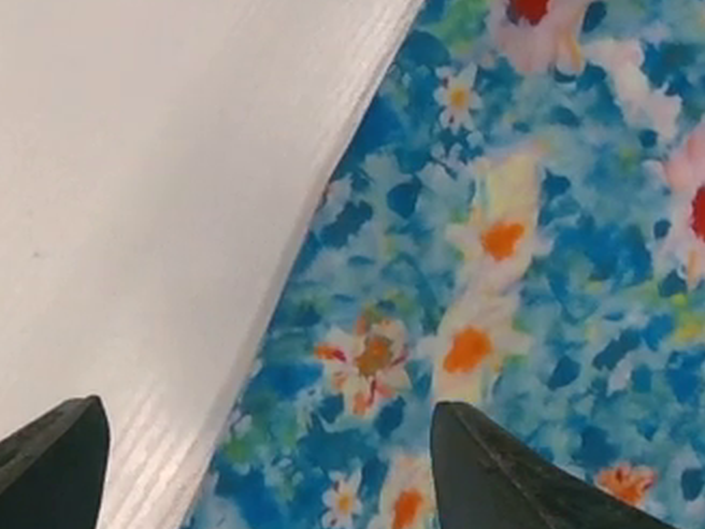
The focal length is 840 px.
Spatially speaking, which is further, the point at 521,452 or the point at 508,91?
the point at 508,91

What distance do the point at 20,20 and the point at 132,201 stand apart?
7.2cm

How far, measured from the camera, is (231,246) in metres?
0.288

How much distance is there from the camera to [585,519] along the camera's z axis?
89 millimetres

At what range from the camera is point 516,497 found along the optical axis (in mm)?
95

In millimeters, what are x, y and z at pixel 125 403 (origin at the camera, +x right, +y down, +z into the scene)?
(-78, 48, 283)

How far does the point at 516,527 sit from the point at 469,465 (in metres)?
0.025

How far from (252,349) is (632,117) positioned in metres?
0.152

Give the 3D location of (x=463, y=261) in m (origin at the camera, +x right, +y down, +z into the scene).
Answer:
(0.037, -0.001, 0.292)

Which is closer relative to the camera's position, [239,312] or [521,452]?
[521,452]

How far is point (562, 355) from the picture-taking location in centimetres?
29.0

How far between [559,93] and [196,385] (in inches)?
6.28

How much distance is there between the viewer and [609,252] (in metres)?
0.291

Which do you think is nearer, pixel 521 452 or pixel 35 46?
pixel 521 452

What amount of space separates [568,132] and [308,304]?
0.351 ft

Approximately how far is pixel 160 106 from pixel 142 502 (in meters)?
0.136

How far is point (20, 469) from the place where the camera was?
0.103 meters

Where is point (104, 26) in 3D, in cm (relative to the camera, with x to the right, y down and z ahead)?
(-8.4, -8.0, 28.6)

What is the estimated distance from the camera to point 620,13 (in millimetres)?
298

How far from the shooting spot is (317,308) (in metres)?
0.280

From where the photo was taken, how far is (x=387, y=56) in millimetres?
295
